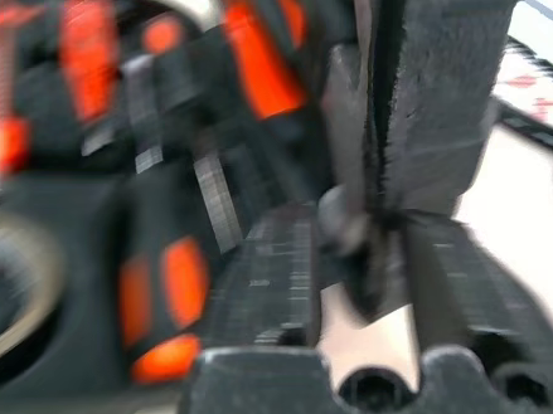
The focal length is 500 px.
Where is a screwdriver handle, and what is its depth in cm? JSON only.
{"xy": [165, 271], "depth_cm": 15.6}
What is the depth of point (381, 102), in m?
0.100
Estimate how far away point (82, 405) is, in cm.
11.6
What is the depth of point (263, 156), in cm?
18.1
